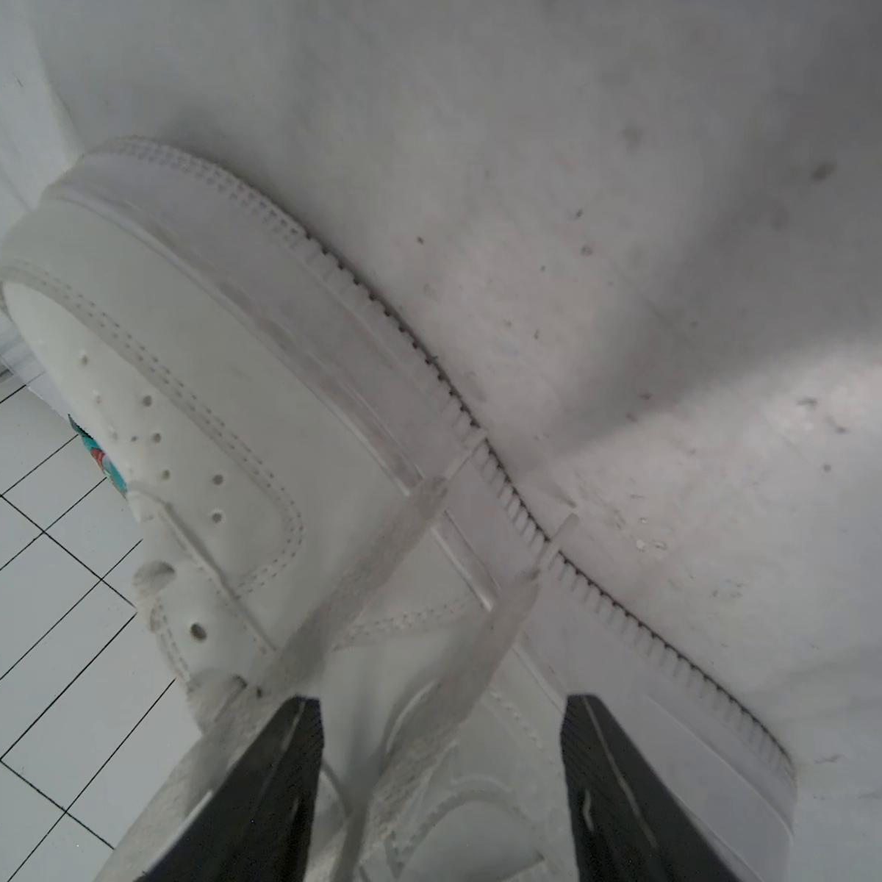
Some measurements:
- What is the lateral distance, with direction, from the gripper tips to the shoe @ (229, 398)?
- 4.5 cm to the left
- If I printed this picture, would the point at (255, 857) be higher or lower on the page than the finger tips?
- lower
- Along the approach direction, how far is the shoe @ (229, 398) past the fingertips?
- 3.2 cm
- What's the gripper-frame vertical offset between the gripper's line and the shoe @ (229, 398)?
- 5.0 cm up
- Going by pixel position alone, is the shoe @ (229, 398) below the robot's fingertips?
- no
